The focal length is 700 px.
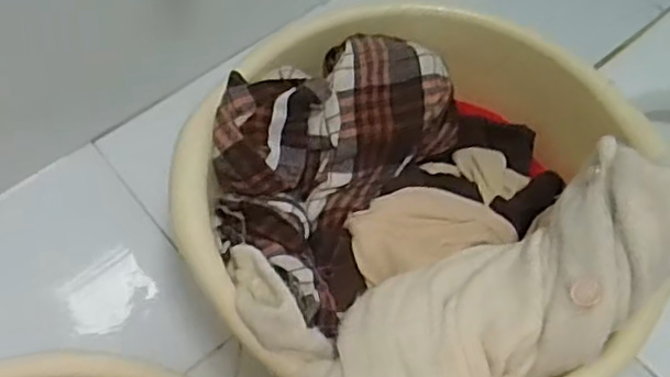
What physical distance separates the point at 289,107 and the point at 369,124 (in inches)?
2.45

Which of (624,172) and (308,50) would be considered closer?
(624,172)

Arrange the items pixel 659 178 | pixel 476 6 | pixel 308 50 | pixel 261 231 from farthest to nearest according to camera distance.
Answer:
pixel 476 6, pixel 308 50, pixel 261 231, pixel 659 178

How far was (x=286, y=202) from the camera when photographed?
49.4cm

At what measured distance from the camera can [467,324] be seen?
0.45 m

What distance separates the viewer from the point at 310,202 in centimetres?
51.1

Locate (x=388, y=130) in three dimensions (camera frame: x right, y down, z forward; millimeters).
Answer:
(39, -43, 517)

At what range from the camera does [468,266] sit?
48.0cm

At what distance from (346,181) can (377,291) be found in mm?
88

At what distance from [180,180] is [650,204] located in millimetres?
292

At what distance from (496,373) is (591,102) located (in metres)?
0.23

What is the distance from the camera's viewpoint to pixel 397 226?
0.50 metres

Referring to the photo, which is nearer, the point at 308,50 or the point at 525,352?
the point at 525,352

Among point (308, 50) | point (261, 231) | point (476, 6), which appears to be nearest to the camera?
point (261, 231)

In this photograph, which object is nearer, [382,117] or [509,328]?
[509,328]

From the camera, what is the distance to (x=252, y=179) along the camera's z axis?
490 mm

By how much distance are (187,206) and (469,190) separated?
9.00 inches

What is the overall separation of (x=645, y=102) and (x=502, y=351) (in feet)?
2.01

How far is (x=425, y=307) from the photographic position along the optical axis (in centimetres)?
45.5

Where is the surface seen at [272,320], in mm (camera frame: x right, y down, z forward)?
(-36, 76, 402)

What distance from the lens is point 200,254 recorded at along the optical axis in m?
0.45

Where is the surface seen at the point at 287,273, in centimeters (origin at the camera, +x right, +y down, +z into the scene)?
(-3.2, 5.6, 46.2)

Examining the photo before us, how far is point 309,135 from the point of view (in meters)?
0.51
